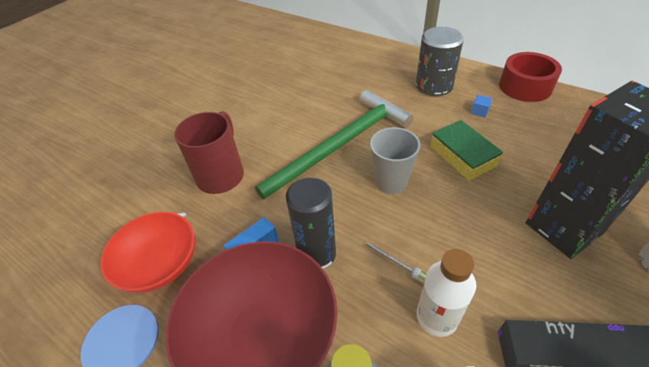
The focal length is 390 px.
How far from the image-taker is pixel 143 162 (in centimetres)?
68.7

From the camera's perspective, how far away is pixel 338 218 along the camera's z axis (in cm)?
58.0

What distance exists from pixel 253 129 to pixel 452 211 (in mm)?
385

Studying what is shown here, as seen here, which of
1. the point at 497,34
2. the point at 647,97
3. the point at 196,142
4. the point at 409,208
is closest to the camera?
the point at 647,97

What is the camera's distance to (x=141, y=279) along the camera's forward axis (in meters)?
0.53

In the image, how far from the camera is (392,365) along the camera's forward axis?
439 millimetres

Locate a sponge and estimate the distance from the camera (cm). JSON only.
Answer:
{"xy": [465, 149], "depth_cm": 61.4}

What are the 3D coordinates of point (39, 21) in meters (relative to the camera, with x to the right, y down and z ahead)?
(-0.813, -0.464, 1.107)

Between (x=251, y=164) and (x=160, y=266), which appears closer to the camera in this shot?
(x=160, y=266)

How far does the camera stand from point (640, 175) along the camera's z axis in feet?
1.31

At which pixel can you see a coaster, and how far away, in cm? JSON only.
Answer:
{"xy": [121, 339], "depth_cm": 47.3}

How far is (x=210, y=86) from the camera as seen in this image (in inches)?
32.87

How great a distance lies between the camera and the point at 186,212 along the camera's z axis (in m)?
0.60

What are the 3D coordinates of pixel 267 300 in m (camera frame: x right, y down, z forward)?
(-0.073, 0.150, 0.495)

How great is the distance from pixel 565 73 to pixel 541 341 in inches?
80.64

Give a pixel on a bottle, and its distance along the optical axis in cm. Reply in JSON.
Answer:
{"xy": [446, 293], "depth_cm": 38.8}

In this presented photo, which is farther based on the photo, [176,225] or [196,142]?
[196,142]

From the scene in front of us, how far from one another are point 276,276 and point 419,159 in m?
0.31

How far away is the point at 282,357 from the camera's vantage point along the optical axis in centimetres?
44.7

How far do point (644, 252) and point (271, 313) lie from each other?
1.570 ft
